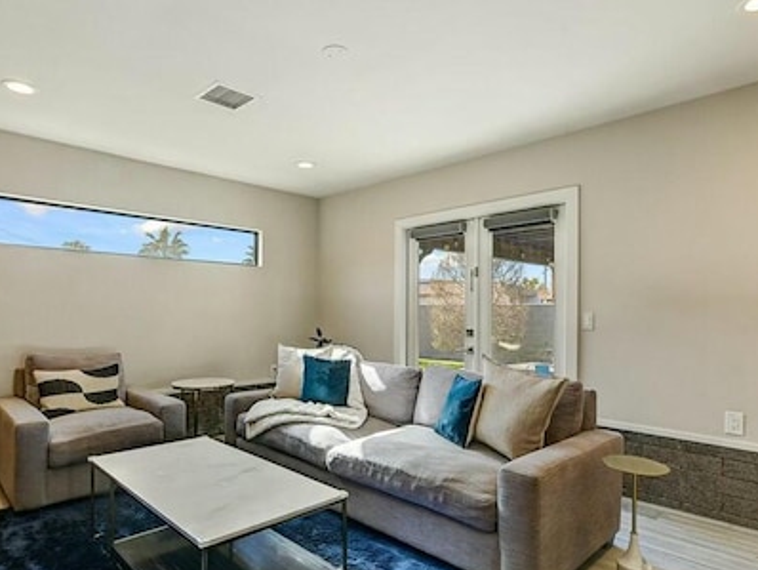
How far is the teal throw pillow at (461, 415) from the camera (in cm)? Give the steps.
Edge pixels: (469, 374), (452, 442)
Actual span ≈ 39.6 cm
Span in the image = √((469 − 452)² + (442 − 374)²) = 70 px
Focal length ≈ 490 px
Distance from the camera = focal length × actual span / span in the image = 490 × 39.6 / 70 = 277.2 cm
